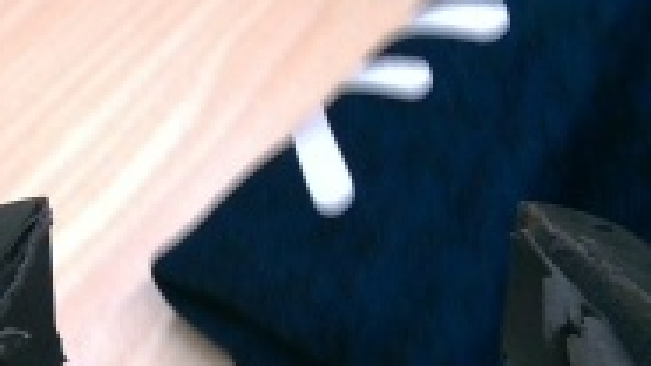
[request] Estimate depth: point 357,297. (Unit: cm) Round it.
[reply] 19 cm
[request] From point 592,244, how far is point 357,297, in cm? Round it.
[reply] 10 cm
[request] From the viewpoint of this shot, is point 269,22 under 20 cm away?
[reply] no
